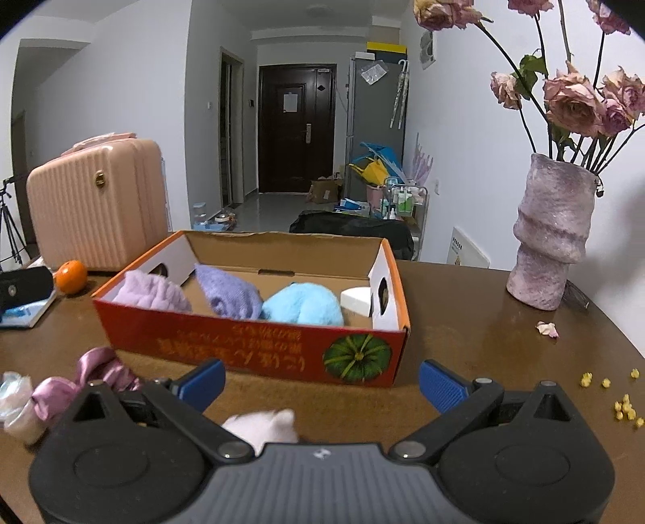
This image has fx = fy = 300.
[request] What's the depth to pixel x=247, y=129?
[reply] 374.9 cm.
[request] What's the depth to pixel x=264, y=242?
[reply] 45.1 cm.
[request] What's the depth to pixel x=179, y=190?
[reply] 247.4 cm.
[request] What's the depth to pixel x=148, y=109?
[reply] 204.8 cm.
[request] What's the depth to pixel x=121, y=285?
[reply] 30.2 cm.
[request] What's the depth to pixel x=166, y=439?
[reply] 5.4 cm.
